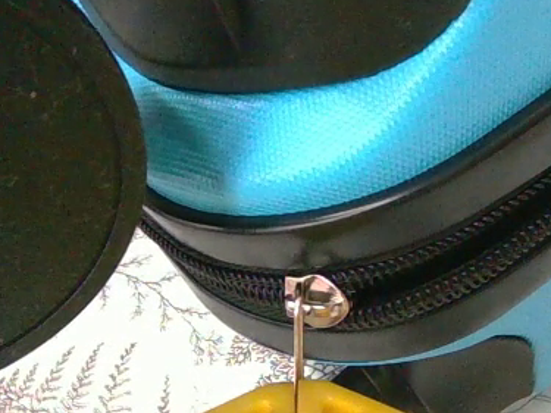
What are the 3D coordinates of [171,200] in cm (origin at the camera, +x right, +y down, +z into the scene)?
(-1.9, -0.1, 10.3)

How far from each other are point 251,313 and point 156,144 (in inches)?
1.45

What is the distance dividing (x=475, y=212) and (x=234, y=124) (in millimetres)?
43

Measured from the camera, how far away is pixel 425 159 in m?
0.087

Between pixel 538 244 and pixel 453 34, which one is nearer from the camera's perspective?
pixel 453 34

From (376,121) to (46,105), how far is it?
4.4 cm

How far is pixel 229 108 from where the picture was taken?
0.299 ft

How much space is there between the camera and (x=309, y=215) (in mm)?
90

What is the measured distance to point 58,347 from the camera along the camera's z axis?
29.2 centimetres

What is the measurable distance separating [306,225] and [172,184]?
2.6cm

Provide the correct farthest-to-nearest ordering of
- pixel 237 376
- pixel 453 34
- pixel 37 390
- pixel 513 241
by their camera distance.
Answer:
pixel 37 390 → pixel 237 376 → pixel 513 241 → pixel 453 34

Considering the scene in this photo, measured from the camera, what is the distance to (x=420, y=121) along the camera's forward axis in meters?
0.083

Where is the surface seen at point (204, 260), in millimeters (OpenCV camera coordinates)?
(-13, 10, 106)

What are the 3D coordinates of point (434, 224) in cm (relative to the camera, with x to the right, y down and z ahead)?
(2.6, 0.3, 9.3)

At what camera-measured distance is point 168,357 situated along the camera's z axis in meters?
0.261

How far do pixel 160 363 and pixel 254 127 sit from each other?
196mm

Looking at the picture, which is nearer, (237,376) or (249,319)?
(249,319)

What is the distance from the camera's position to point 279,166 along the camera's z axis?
0.289ft

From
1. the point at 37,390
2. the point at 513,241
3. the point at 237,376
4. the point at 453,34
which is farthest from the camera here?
the point at 37,390

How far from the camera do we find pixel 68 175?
73mm

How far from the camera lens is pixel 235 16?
0.257 feet

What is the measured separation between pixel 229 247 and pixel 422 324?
3.7 cm
